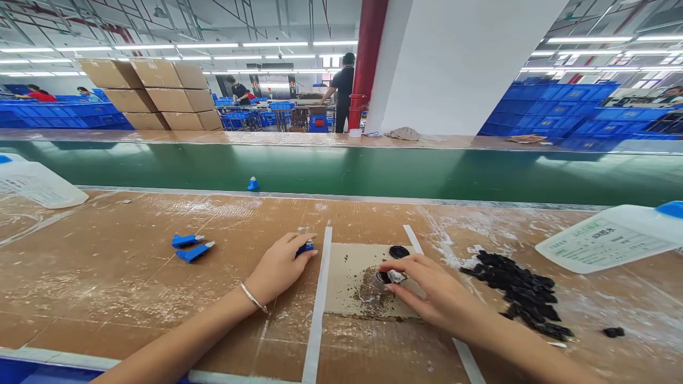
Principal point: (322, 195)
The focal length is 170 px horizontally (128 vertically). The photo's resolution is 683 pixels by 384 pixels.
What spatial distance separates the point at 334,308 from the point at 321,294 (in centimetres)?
2.9

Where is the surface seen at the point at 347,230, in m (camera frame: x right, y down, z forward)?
(0.056, 0.105, 0.380)

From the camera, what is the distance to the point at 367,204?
46.6 cm

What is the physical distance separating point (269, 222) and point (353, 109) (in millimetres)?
1828

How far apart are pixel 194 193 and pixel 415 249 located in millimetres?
634

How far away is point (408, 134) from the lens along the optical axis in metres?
1.092

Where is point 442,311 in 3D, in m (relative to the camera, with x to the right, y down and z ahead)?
(0.125, 0.160, 0.177)

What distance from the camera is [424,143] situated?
42.84 inches

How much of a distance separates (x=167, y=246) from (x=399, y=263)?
0.440m

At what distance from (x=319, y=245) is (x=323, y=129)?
11.082 feet

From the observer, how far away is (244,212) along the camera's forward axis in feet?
1.440

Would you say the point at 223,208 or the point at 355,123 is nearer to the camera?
the point at 223,208

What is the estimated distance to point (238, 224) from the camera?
40.1cm

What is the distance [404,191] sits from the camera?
1.711m

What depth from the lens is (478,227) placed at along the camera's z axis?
1.289 ft

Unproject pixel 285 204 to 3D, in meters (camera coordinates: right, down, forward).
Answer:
(-0.101, 0.034, 0.465)

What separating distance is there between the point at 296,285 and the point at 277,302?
0.124 feet

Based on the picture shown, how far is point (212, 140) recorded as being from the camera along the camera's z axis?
3.560 feet

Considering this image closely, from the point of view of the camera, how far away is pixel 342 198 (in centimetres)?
49.9
